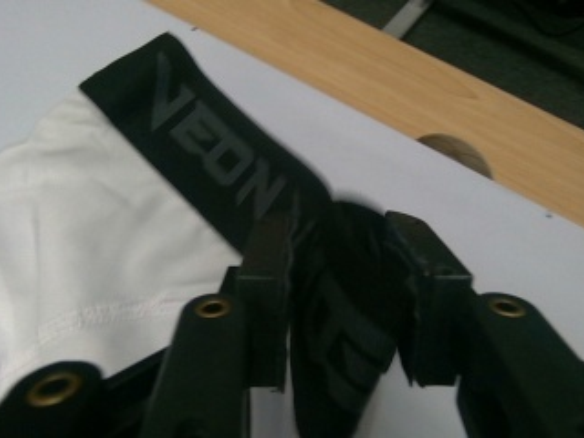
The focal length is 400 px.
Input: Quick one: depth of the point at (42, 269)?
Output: 137 millimeters
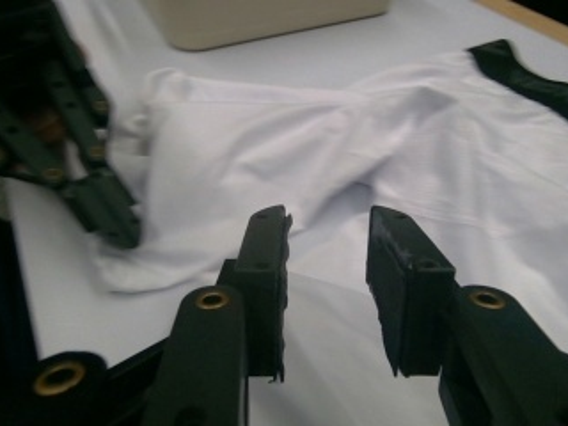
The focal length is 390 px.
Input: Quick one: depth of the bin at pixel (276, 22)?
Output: 358 millimeters
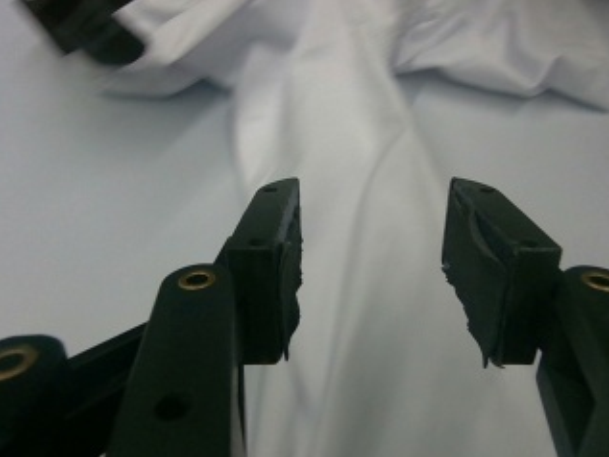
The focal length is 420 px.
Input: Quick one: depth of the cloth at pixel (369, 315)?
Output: 167 millimeters
